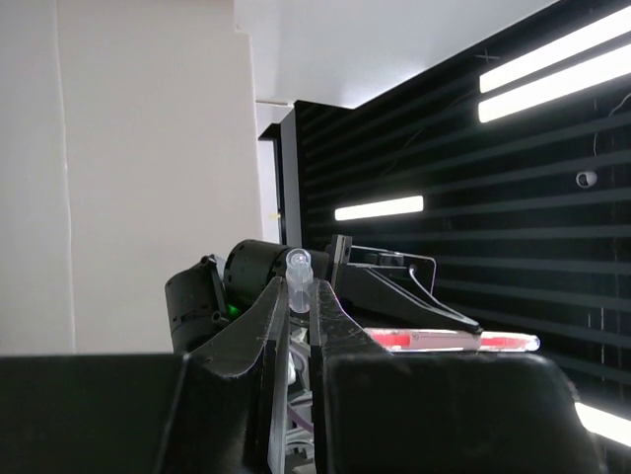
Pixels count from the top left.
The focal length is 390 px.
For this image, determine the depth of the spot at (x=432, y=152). 103.7 inches
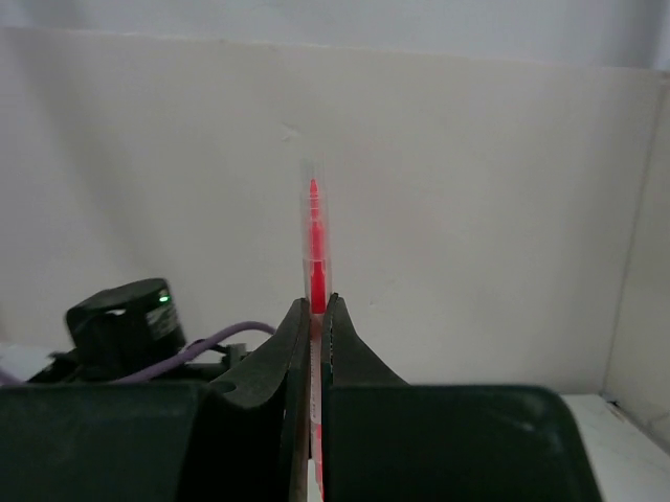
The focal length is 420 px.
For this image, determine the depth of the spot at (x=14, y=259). 22.7 inches
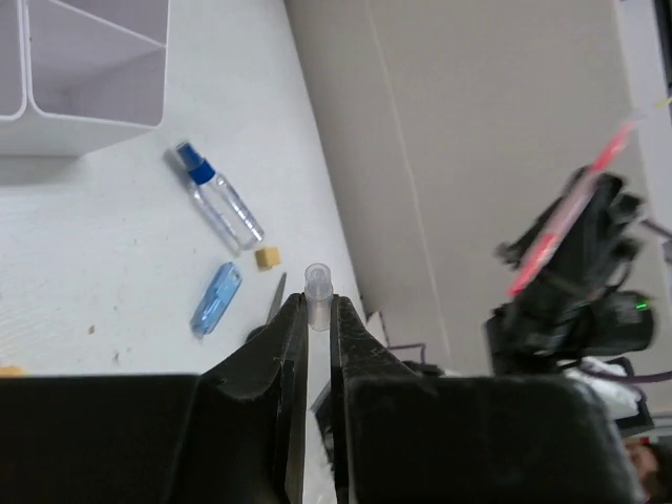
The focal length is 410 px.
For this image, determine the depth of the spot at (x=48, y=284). 10.0 inches
